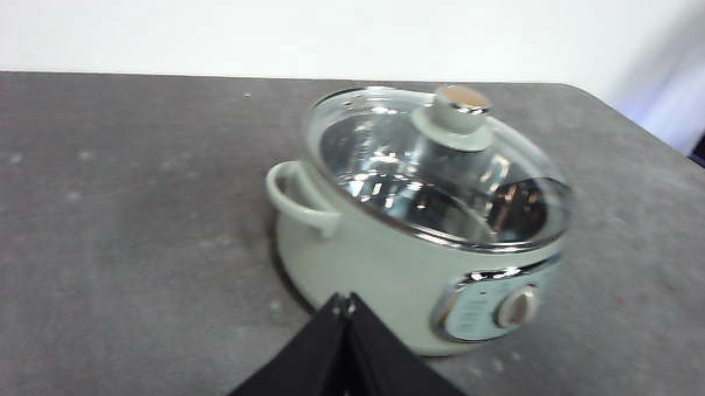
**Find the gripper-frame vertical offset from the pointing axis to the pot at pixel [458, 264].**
Down: 9.5 cm.

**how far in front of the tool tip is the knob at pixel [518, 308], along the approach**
22.5 cm.

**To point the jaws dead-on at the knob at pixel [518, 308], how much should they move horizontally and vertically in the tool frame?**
Right: 12.8 cm, down: 13.8 cm.

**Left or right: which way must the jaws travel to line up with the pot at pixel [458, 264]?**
Right.

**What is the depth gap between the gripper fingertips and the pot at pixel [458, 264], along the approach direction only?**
21.2 cm.

